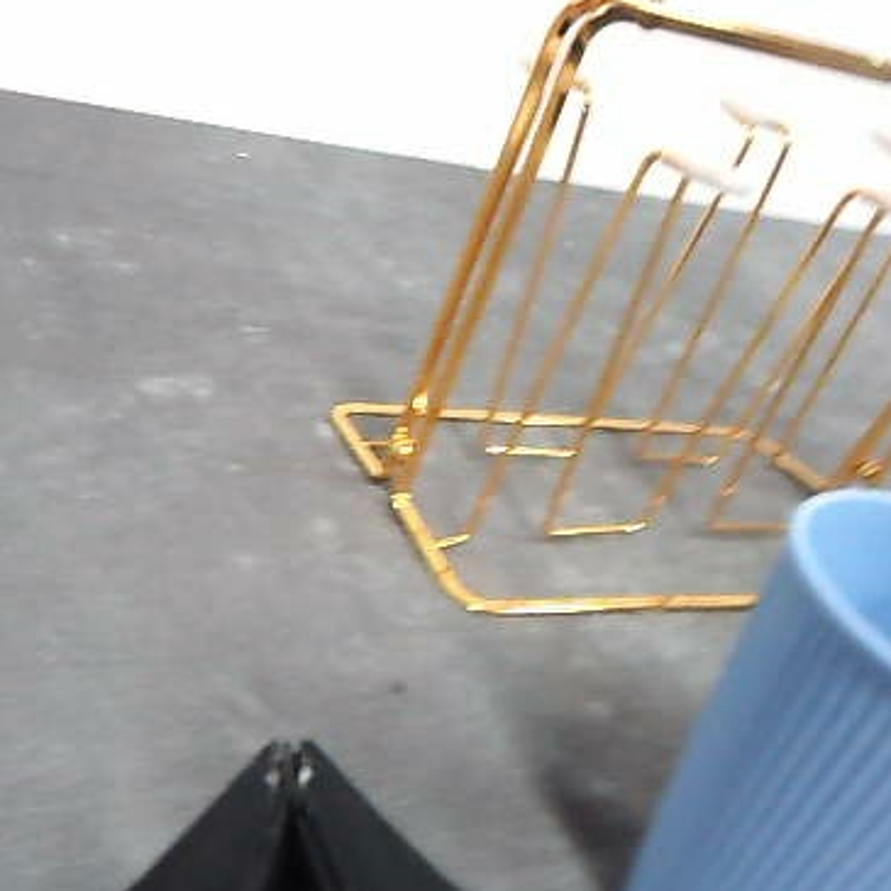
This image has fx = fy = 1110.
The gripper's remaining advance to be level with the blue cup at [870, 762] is 62 mm.
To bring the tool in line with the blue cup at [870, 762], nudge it right.
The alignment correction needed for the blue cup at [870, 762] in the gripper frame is 106 mm right and 35 mm down.
